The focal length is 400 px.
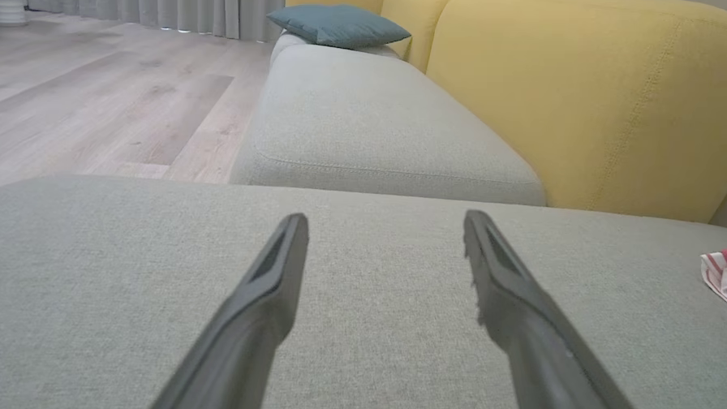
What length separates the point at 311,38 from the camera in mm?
1620

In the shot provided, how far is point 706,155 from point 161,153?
140.9cm

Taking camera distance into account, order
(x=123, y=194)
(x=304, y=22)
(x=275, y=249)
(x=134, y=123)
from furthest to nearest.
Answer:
(x=304, y=22) → (x=134, y=123) → (x=123, y=194) → (x=275, y=249)

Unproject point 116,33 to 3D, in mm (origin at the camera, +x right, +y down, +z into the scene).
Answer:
(-1802, -1248, 2882)

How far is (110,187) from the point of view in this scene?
424mm

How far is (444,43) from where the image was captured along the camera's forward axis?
4.745 ft

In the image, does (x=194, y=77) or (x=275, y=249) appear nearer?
(x=275, y=249)

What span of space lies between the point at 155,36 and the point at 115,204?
317.0 centimetres

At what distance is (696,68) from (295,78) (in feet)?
2.669

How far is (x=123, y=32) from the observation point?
2.932m

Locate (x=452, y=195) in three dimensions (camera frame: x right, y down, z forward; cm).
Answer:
(15.3, -1.6, 67.5)

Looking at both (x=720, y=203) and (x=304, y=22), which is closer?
(x=720, y=203)

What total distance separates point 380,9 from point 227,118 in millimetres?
1537

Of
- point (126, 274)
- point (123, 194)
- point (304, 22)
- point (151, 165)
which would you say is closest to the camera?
point (126, 274)

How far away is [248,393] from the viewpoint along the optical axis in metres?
0.070

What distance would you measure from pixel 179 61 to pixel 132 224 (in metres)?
2.441

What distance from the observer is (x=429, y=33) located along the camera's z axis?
1638 millimetres

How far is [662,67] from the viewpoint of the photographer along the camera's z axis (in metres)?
0.576

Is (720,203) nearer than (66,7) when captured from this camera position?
Yes

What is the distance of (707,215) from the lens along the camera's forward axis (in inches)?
28.36

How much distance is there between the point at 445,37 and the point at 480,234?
4.944ft

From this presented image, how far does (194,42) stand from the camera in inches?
118.52

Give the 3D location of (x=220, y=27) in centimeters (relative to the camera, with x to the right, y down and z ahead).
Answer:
(-124.0, -154.0, 342.2)
